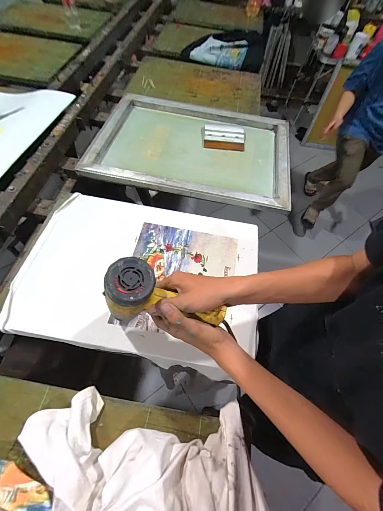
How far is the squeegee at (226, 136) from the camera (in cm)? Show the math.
Edge pixels: (203, 135), (245, 139)
Physical size ~ 15.8 cm
Size in the image = sqrt((245 - 203)**2 + (139 - 135)**2) = 42 px
Focal length ~ 230 px
Depth = focal length * physical size / size in the image = 230 * 15.8 / 42 = 86.5 cm
